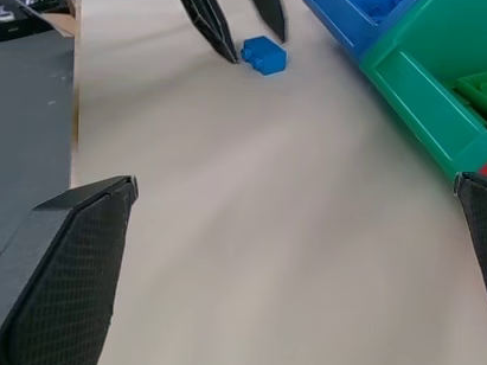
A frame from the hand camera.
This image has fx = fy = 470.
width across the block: 0.026 m
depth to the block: 0.339 m
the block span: 0.037 m
